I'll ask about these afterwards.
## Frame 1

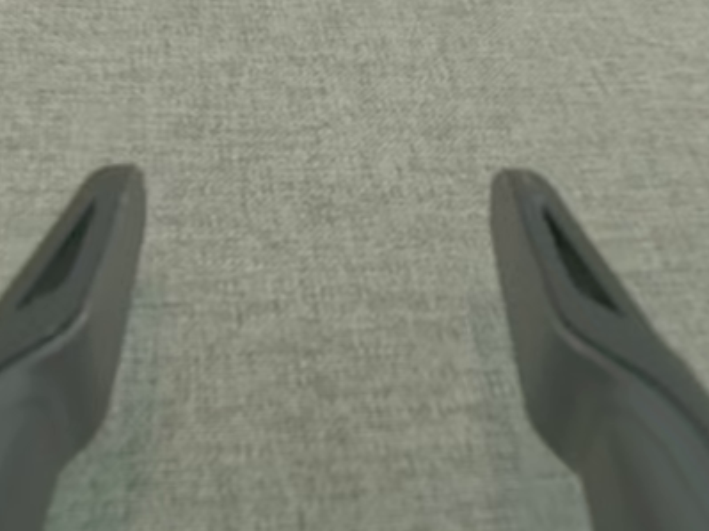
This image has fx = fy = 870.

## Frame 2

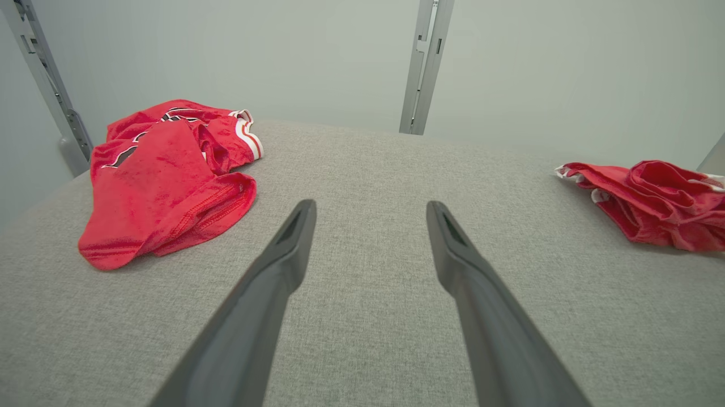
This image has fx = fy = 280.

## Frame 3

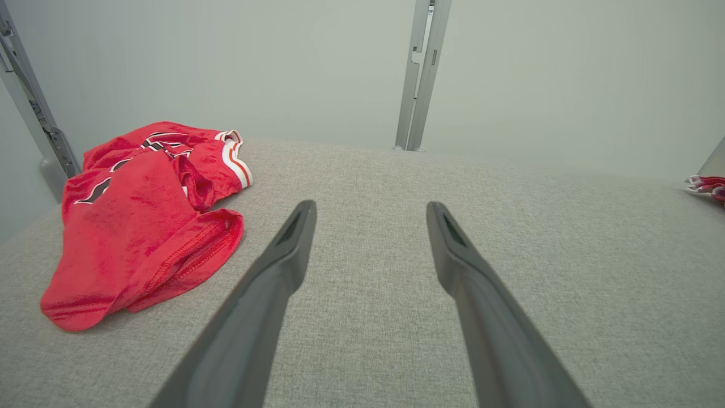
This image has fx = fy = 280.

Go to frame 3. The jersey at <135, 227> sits 206 mm from the camera.
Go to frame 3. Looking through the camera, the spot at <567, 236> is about 290 mm away.
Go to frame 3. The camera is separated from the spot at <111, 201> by 211 mm.
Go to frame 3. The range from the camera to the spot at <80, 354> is 168 mm.
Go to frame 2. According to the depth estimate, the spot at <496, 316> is 63 mm from the camera.
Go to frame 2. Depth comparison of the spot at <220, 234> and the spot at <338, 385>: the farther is the spot at <220, 234>.
